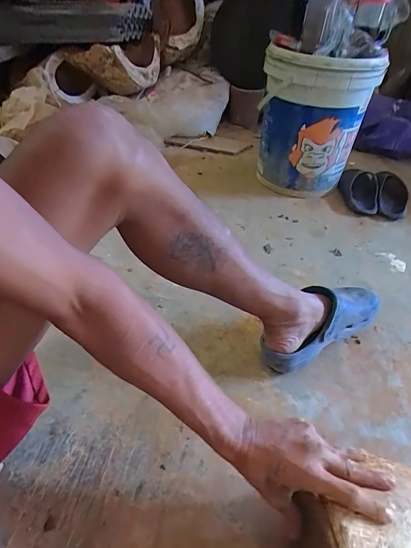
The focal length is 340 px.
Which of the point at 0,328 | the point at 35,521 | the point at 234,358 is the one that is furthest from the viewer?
the point at 234,358

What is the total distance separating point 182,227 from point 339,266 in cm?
50.7

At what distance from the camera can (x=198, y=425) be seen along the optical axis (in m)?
0.377

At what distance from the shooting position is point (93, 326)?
0.336 metres

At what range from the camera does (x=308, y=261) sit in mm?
805

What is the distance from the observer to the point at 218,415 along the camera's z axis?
1.253 feet

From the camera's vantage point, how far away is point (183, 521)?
43.7 centimetres

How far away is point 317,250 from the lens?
837 millimetres

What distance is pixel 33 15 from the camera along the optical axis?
3.744ft

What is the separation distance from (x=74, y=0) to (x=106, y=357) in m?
1.314

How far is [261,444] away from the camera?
38.2 cm

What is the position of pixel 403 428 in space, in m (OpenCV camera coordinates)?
(0.310, 0.240, 0.533)

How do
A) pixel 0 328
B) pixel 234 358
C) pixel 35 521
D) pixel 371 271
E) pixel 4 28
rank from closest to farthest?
pixel 0 328 → pixel 35 521 → pixel 234 358 → pixel 371 271 → pixel 4 28

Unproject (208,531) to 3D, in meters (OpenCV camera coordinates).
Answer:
(0.004, 0.324, 0.430)

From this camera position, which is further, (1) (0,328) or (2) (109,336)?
(1) (0,328)

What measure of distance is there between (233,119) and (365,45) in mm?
847

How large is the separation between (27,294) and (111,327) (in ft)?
0.275

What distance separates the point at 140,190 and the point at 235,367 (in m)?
0.365

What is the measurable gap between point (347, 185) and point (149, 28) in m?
0.995

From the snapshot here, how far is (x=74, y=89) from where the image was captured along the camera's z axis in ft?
4.085

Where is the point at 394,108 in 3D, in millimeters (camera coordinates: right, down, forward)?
(638, -561, 1155)

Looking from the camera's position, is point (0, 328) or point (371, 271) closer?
point (0, 328)

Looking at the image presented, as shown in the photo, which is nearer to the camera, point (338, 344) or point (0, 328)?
point (0, 328)
